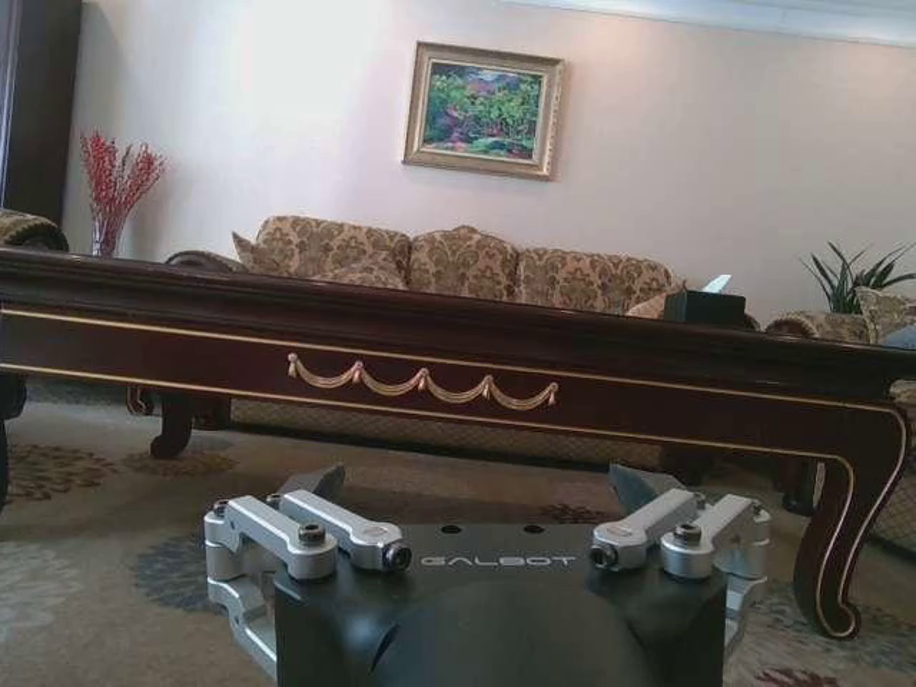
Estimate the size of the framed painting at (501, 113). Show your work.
Physical size ~ 79.8 cm
Opposite edges: (410, 102), (557, 120)
Apparent size = sqrt((557 - 410)**2 + (120 - 102)**2) = 148 px
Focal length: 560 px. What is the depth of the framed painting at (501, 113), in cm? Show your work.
Distance = focal length * physical size / apparent size = 560 * 79.8 / 148 = 301.9 cm
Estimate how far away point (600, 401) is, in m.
0.950
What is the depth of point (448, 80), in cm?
301.9
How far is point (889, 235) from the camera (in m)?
3.032
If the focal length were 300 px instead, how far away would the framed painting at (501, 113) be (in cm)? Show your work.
Distance = focal length * physical size / apparent size = 300 * 79.8 / 148 = 161.8 cm
